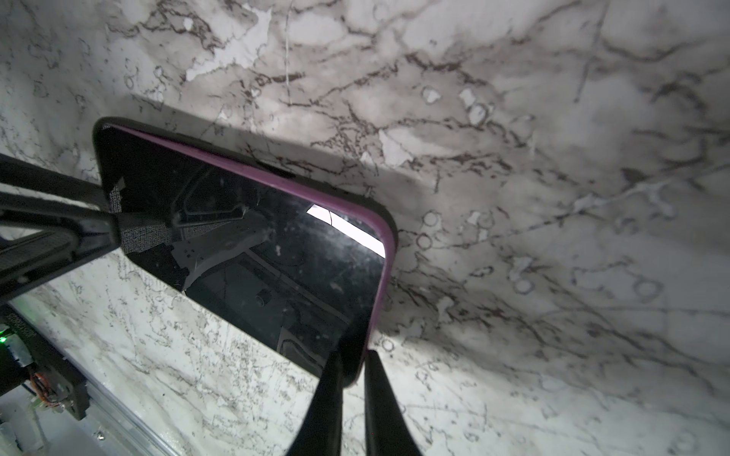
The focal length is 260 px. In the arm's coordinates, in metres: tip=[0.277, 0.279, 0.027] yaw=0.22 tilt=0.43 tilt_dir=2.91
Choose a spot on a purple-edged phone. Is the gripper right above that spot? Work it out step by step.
Purple-edged phone: at (275, 247)
Spot straight below the gripper: (357, 354)
Error right in the image ≈ -0.036 m
Error up in the image ≈ 0.036 m
Image right, in the arm's axes = (cos(yaw), sin(yaw)) = (cos(0.22), sin(0.22)) = (0.976, 0.218)
Image up, in the arm's axes = (-sin(yaw), cos(yaw)) = (-0.218, 0.976)
Move = error right · image right + error up · image up = -0.036 · (0.976, 0.218) + 0.036 · (-0.218, 0.976) = (-0.043, 0.027) m
New position = tip + move = (0.277, 0.279) + (-0.043, 0.027) = (0.234, 0.306) m
Length of the move = √((-0.043)² + 0.027²) = 0.051 m
Lined up (within 0.02 m)? 0.051 ≥ 0.02, so no
